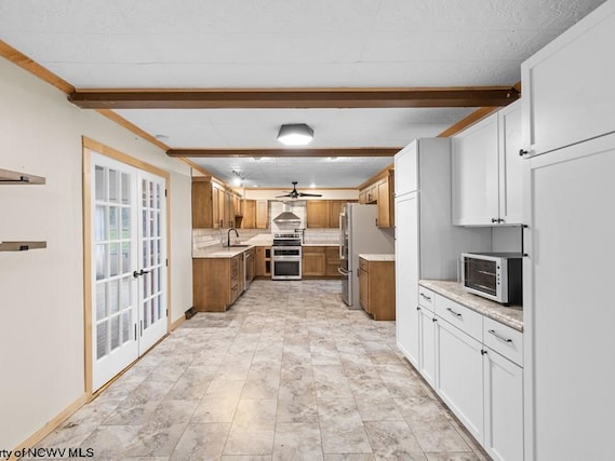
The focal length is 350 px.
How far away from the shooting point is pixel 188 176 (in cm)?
529

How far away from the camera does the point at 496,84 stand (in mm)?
2561

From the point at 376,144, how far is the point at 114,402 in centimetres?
381

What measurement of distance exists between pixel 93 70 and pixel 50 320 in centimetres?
169

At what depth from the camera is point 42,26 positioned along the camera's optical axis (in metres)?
1.74

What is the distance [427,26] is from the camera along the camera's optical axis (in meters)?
1.81

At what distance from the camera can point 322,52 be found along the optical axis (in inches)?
80.8

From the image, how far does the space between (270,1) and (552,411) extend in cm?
220

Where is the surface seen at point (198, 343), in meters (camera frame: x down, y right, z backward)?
(1.35, -1.30, -4.08)

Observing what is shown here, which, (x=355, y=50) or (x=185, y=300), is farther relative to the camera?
(x=185, y=300)

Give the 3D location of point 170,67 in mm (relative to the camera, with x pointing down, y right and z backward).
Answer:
(-1057, -890, -2217)

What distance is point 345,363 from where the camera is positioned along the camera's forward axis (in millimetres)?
3505

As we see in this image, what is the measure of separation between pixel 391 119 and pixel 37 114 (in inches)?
112

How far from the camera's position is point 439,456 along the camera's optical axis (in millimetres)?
2100

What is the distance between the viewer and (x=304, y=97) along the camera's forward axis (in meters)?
2.59

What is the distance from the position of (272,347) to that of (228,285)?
6.00 ft

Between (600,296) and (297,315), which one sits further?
(297,315)

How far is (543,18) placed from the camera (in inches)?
69.4

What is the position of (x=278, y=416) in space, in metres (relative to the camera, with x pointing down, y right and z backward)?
(1.36, -0.21, -2.52)

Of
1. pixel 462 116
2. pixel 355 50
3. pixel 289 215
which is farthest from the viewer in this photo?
pixel 289 215

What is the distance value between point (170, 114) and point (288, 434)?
2.82 m

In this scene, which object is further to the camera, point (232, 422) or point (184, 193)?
point (184, 193)

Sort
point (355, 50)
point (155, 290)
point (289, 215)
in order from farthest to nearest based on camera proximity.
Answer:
point (289, 215) → point (155, 290) → point (355, 50)
